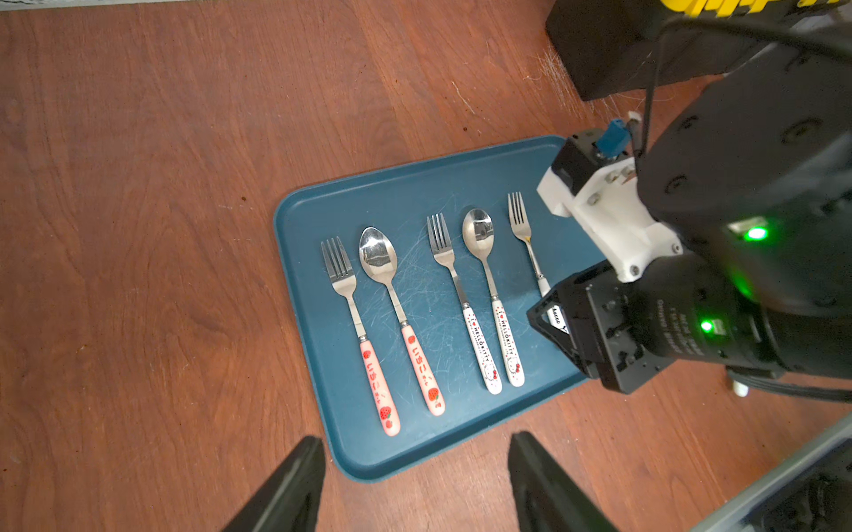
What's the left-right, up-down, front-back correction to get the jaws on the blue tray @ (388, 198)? Left by 3.5 cm; up by 0.6 cm; forward by 27.0 cm
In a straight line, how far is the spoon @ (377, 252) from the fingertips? 21.6 cm
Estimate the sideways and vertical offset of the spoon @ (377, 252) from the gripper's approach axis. Left by 4.3 cm; down by 2.9 cm
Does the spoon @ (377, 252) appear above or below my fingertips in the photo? Above
